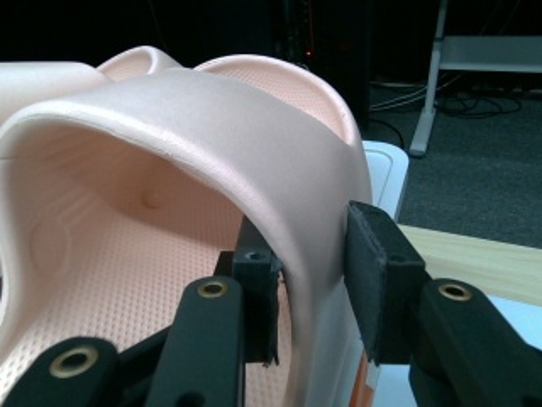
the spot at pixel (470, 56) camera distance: 1.6 m
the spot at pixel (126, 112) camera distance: 0.1 m
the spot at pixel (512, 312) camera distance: 0.3 m
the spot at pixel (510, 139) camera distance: 1.6 m
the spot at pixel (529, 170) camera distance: 1.4 m
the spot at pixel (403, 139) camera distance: 1.7 m
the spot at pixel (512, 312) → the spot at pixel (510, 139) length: 1.6 m
